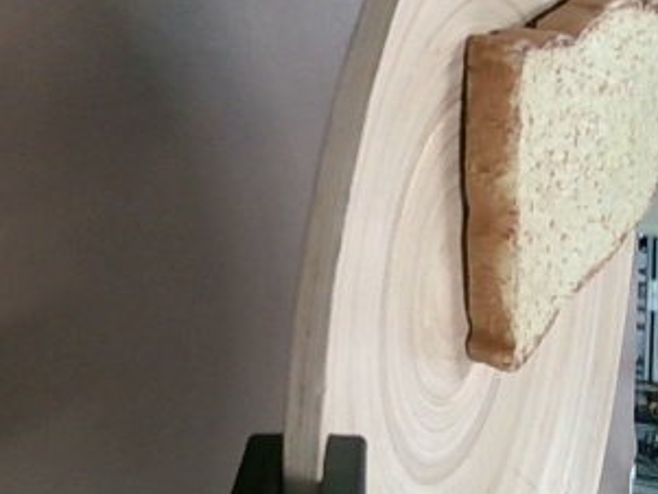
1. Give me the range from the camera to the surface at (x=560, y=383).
The camera is 332 mm from the surface at (x=560, y=383).
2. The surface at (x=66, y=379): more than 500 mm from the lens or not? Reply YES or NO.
NO
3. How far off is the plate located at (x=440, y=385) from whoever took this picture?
I'd say 246 mm.
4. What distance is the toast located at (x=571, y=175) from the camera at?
Approximately 262 mm.
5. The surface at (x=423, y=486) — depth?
The camera is 240 mm from the surface at (x=423, y=486).
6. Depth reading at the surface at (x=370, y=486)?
Looks like 209 mm.
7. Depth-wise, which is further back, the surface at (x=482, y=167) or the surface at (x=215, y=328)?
The surface at (x=215, y=328).
